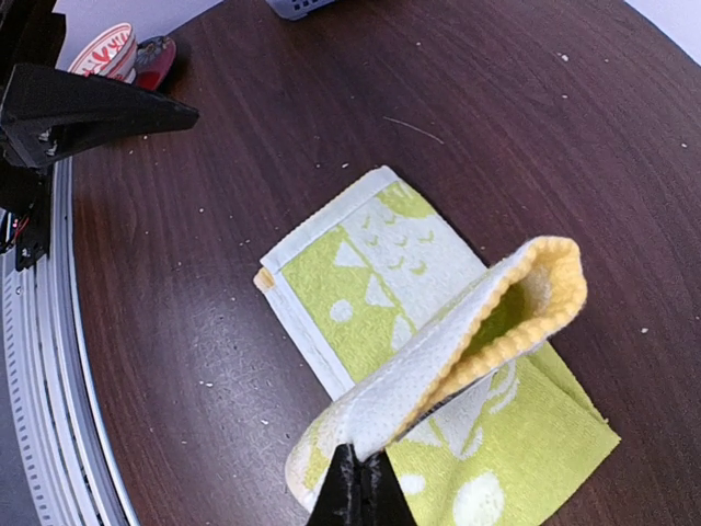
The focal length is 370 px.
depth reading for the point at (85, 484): 23 cm.
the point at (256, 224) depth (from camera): 28 cm.
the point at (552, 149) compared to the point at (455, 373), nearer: The point at (455, 373).
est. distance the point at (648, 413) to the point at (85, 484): 46 cm.
